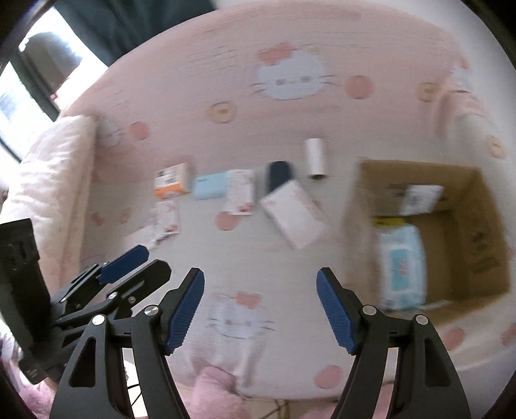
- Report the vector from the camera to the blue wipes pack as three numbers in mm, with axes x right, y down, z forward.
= (259, 85, 283)
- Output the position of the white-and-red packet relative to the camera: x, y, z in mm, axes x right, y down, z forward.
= (-46, -65, 470)
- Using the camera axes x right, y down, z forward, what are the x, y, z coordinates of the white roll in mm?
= (137, -143, 452)
